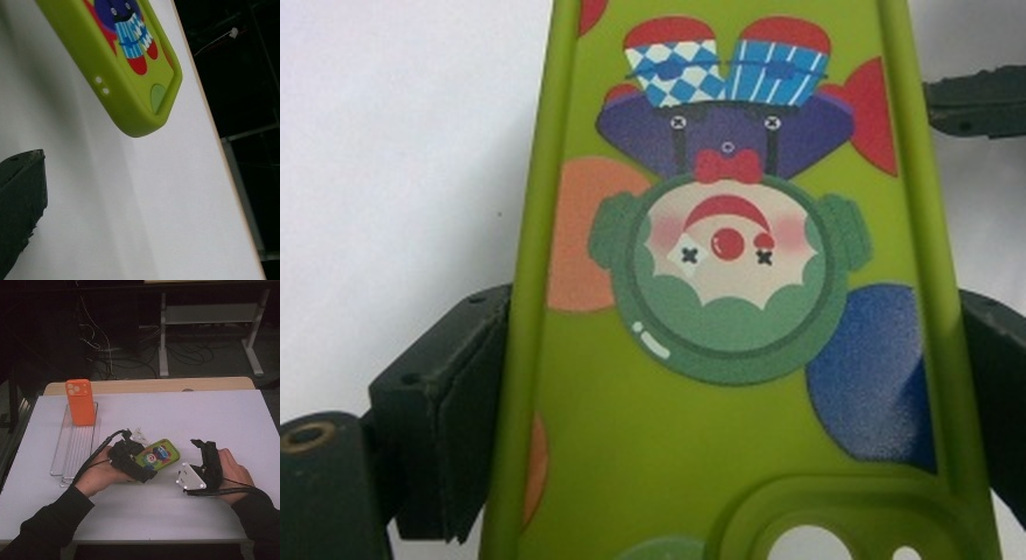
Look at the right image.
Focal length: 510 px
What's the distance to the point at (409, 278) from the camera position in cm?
In camera coordinates, the point at (409, 278) has a depth of 16 centimeters.
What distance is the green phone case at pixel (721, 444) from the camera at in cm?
The distance between the camera and the green phone case at pixel (721, 444) comes out to 7 centimeters.
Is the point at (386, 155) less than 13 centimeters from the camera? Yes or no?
no
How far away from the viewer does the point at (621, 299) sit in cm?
The distance from the camera to the point at (621, 299) is 8 centimeters.
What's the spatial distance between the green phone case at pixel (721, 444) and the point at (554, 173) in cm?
A straight line from the green phone case at pixel (721, 444) to the point at (554, 173) would be 5 centimeters long.
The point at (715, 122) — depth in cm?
The distance between the camera and the point at (715, 122) comes out to 9 centimeters.
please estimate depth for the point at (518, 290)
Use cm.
Looking through the camera, the point at (518, 290) is about 8 centimeters away.
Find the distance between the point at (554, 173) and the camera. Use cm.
The point at (554, 173) has a depth from the camera of 9 centimeters.
